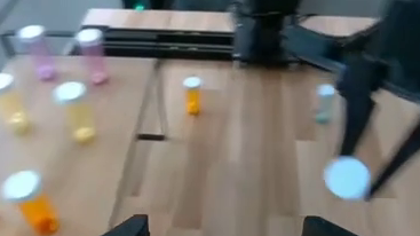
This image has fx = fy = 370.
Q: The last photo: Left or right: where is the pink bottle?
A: Left
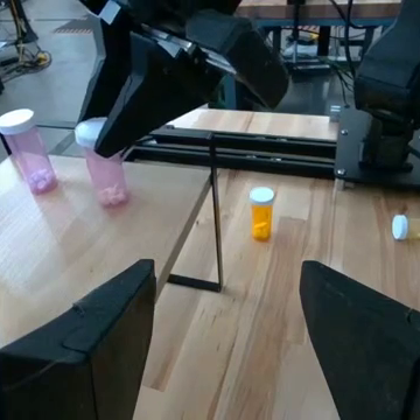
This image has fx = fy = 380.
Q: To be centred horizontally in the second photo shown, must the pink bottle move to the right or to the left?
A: Right
